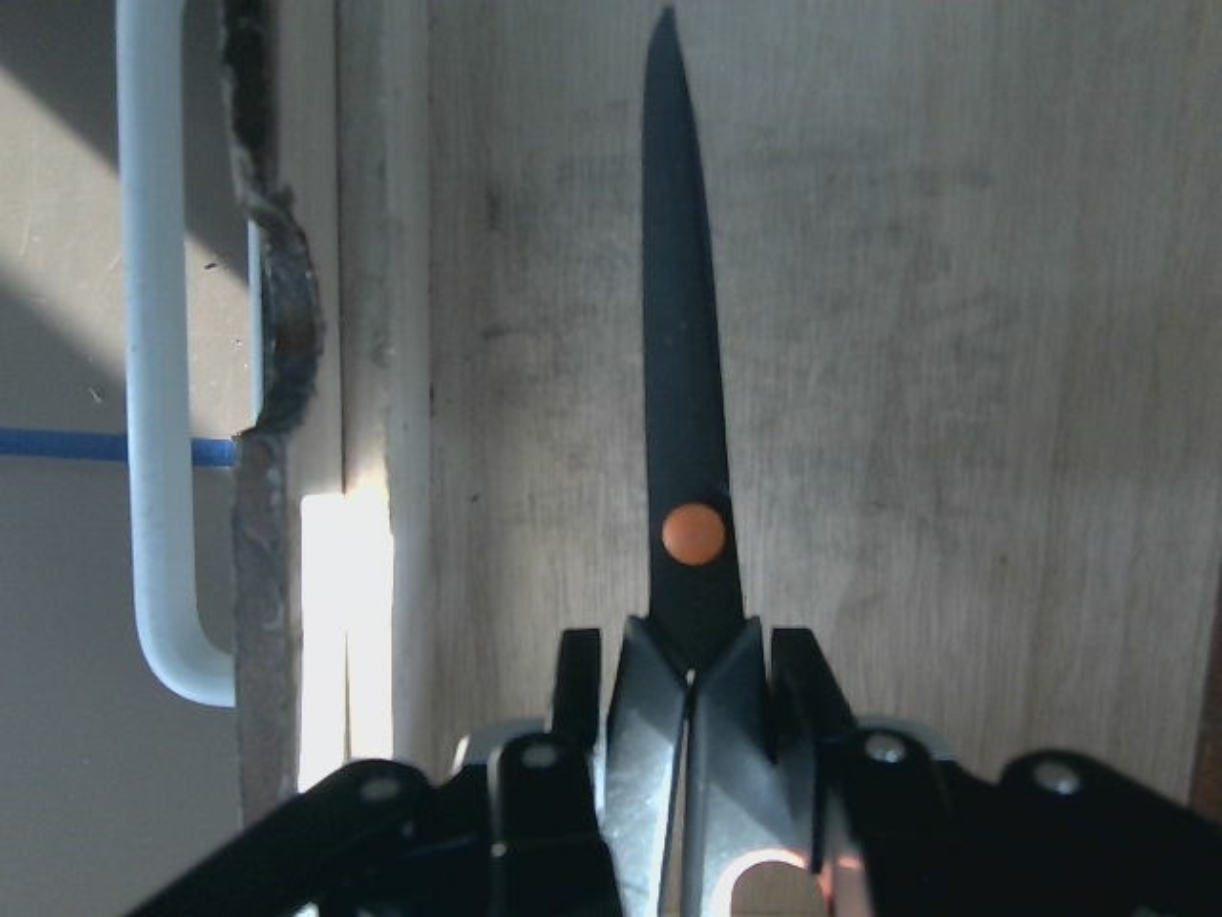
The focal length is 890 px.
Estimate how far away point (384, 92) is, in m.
0.182
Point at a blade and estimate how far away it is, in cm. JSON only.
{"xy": [694, 600], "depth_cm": 14.4}
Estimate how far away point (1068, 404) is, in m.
0.220
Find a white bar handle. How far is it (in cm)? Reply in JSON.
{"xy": [180, 654], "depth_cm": 19.1}
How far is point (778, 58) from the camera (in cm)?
21.3
